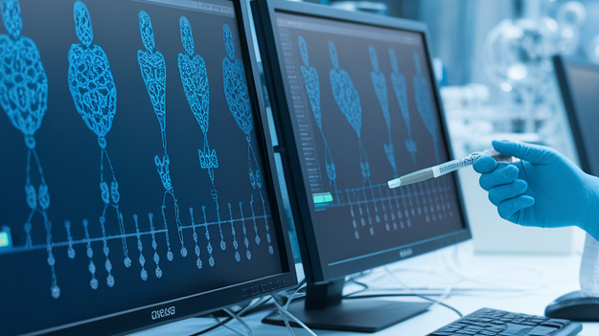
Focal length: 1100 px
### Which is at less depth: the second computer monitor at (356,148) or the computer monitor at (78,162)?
The computer monitor

